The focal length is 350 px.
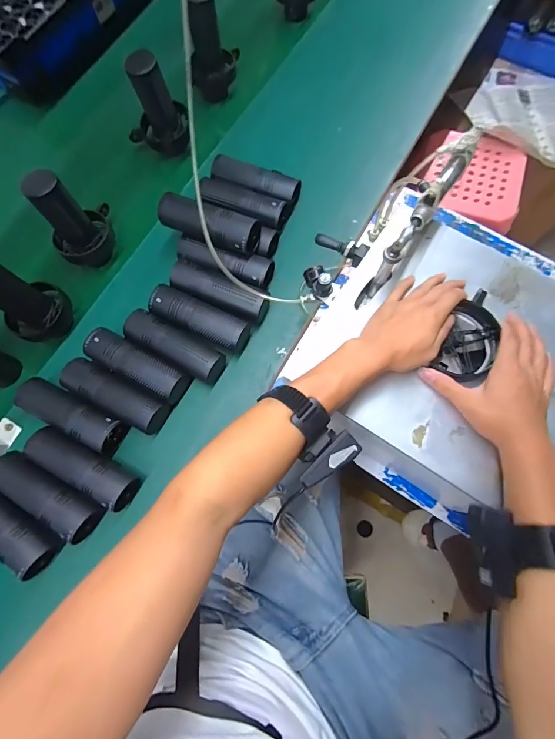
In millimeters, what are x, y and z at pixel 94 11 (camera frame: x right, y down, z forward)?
(-424, -832, 804)

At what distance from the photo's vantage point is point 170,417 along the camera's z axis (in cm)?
55.3

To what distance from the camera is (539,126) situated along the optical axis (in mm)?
1150

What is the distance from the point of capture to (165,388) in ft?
1.687

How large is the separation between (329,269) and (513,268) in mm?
268

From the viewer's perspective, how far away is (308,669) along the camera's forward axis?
402 millimetres

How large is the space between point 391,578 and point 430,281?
1.086 m

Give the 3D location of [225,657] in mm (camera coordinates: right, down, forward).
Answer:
(-59, 325, 390)

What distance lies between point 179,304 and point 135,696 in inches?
18.35

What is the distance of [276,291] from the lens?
0.604 m

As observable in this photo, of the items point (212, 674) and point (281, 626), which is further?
point (281, 626)

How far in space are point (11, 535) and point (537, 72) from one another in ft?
6.466

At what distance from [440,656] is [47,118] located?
1.229 meters

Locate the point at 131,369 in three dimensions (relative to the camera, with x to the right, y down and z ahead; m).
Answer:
(-0.225, 0.000, 0.536)

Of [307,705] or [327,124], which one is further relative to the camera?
[327,124]

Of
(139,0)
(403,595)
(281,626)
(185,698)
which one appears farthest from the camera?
(403,595)

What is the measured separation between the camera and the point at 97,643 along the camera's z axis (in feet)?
0.628

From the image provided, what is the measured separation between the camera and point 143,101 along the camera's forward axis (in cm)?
62.2

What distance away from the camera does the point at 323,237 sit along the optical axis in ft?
1.772

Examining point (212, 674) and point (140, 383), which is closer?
point (212, 674)

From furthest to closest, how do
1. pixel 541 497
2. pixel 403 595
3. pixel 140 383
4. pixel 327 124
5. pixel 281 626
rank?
1. pixel 403 595
2. pixel 327 124
3. pixel 140 383
4. pixel 281 626
5. pixel 541 497

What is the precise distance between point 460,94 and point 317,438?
1.447m

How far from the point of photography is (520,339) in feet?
1.289
